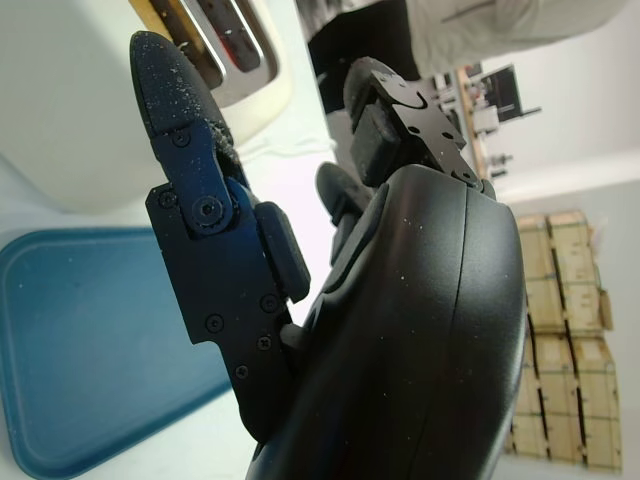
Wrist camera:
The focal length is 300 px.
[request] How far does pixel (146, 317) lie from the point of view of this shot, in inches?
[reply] 10.9 in
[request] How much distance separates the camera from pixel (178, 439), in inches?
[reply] 11.1 in
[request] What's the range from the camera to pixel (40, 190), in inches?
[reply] 8.9 in
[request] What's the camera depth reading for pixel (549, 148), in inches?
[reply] 115.6 in
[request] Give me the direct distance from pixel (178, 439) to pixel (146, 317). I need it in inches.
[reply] 4.7 in
